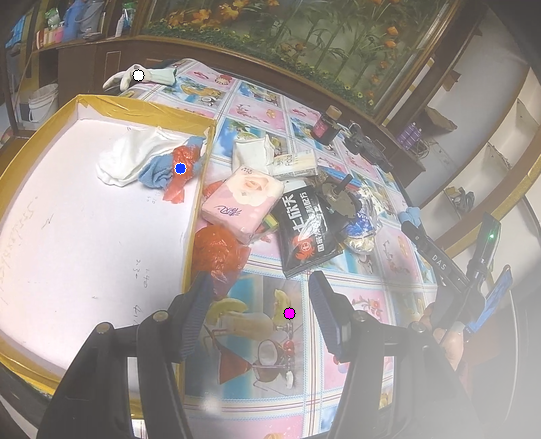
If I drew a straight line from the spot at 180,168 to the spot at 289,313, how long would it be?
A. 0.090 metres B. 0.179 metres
B
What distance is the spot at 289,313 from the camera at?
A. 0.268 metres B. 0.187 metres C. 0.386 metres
B
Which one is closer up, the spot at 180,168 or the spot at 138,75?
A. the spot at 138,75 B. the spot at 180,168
B
